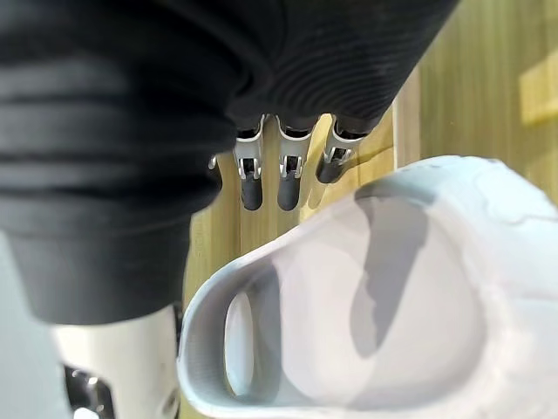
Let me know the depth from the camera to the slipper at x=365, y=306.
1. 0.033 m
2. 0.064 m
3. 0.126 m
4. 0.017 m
3.
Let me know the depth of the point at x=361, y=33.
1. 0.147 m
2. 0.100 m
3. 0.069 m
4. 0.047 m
4.
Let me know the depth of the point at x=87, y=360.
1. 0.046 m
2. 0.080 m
1.
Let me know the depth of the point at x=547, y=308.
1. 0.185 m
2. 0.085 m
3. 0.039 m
2.
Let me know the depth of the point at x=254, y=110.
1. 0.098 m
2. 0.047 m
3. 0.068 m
3.
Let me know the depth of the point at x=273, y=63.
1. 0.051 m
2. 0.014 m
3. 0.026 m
1.
